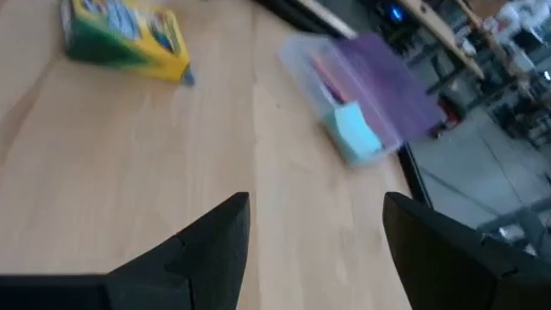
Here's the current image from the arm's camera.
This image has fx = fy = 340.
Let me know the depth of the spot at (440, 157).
326.0cm.
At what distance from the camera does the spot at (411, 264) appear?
8.8cm.
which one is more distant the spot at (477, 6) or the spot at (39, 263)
The spot at (477, 6).
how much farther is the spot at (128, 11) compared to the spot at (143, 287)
26.0cm.
